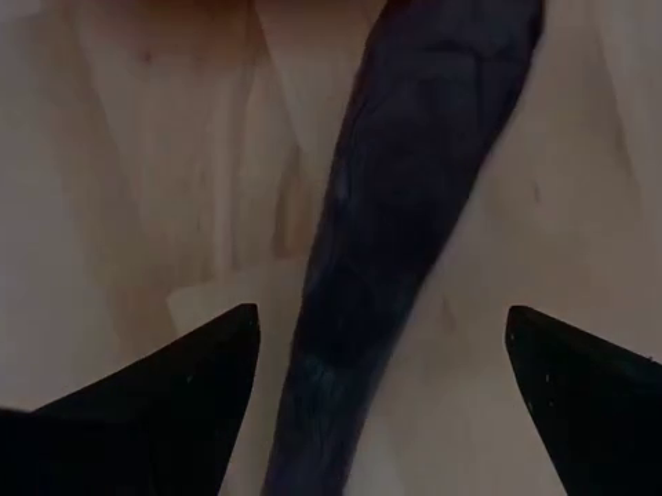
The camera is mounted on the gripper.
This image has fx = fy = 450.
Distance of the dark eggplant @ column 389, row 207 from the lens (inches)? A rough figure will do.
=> It's about 5 in away.
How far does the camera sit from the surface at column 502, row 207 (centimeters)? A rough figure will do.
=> That's 13 cm.
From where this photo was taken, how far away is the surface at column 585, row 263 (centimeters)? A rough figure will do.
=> It's roughly 13 cm from the lens.
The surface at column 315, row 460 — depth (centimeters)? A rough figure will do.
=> Looks like 12 cm.
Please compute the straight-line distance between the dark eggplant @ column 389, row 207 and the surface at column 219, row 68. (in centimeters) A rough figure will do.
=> approx 6 cm
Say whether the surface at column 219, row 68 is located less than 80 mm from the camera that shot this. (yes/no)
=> No
